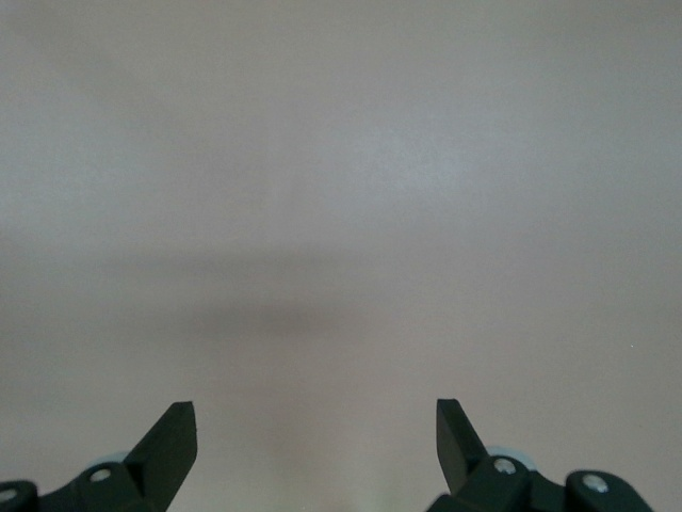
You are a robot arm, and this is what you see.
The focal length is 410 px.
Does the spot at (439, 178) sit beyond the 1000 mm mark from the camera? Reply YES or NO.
NO

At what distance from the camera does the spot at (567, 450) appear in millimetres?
672 mm

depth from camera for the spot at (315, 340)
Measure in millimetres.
660 mm

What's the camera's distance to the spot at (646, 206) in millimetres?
614 mm

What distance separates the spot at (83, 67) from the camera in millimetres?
613 mm

